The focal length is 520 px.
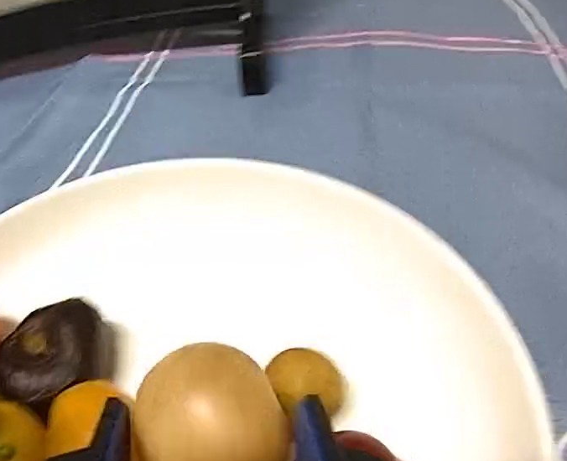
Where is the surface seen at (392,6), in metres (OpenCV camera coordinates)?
(0.095, -0.188, 0.399)

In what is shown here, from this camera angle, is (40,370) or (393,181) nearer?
(40,370)

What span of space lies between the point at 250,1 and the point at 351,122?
0.124 metres

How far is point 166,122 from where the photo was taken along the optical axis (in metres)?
0.319

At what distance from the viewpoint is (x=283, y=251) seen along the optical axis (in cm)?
20.4

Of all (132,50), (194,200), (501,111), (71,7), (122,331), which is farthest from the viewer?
(132,50)

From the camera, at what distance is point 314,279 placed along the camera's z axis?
196 mm

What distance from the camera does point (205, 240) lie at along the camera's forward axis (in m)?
0.213

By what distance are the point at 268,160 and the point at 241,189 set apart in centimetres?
6.6

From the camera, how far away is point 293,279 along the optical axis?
198 millimetres

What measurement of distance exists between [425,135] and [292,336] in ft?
0.479

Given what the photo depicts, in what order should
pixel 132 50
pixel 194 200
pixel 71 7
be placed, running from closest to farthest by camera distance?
1. pixel 194 200
2. pixel 71 7
3. pixel 132 50

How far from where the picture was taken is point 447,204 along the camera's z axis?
23.4 centimetres

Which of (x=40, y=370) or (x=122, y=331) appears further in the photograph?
(x=122, y=331)

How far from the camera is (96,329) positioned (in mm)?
170

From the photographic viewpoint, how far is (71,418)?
5.17 inches

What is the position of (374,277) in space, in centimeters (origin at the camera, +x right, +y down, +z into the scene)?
(3.3, 1.6, 18.6)

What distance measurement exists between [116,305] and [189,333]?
0.036 metres

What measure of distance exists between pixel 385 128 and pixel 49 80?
27.2cm

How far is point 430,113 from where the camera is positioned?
284 millimetres

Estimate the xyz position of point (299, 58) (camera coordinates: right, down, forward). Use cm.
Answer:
(1.4, -12.3, 35.6)

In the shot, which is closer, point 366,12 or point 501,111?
point 501,111

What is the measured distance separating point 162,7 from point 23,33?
0.125 meters
